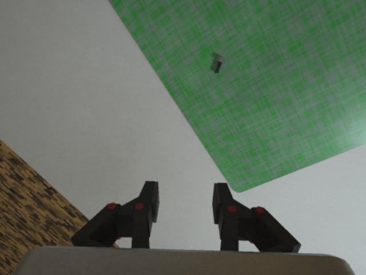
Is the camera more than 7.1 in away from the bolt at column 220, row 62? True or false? true
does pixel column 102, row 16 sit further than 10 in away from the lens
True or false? true
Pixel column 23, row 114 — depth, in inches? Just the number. 16.7
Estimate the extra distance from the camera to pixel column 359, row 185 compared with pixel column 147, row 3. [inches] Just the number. 2.4
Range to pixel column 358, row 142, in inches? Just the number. 13.4
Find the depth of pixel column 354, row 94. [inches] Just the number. 12.4
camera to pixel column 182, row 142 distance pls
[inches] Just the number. 15.5
